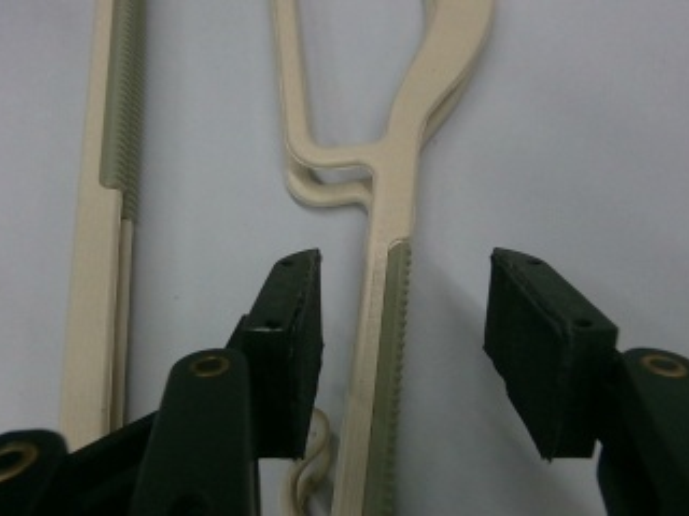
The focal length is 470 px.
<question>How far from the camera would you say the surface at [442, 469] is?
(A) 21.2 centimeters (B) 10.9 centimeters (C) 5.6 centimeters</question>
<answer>(B)</answer>
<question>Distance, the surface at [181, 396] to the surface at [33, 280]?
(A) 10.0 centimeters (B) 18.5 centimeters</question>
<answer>(A)</answer>
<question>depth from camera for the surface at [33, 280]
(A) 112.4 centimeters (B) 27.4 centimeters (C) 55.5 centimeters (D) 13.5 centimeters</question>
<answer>(D)</answer>
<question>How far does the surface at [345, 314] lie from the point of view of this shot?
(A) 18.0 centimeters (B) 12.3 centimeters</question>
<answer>(B)</answer>
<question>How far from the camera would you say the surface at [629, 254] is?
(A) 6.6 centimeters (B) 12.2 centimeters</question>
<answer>(B)</answer>
